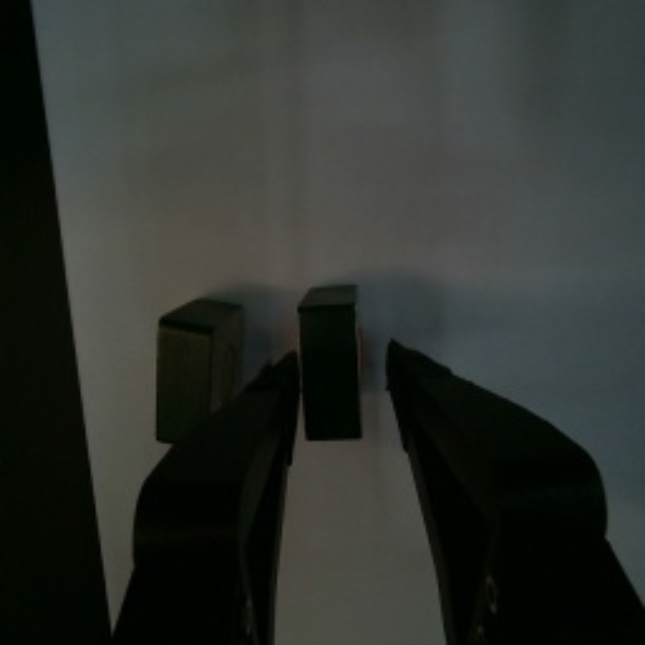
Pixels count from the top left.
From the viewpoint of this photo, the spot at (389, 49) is 15.2 centimeters away.
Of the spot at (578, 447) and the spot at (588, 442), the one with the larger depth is the spot at (588, 442).
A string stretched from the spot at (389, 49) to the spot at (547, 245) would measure 8.7 centimeters.
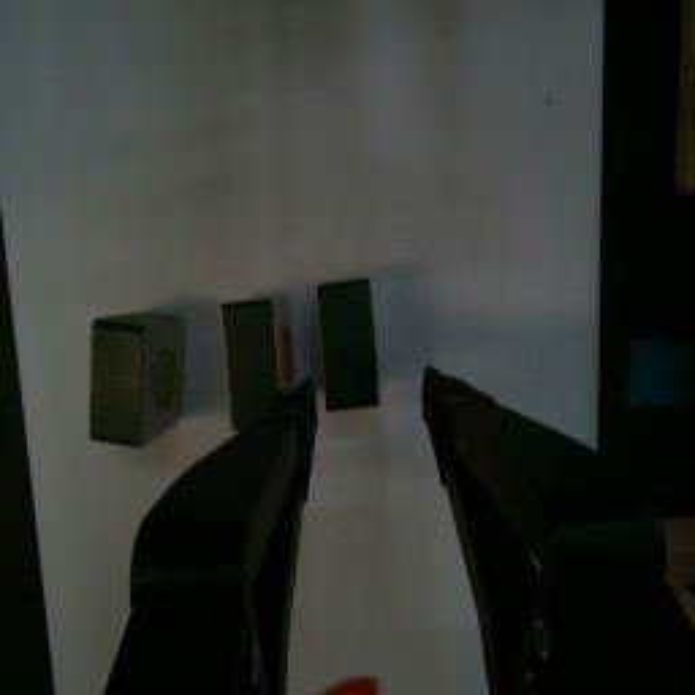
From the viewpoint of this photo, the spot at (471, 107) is 18.2 centimeters away.
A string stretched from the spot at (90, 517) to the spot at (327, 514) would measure 11.6 centimeters.
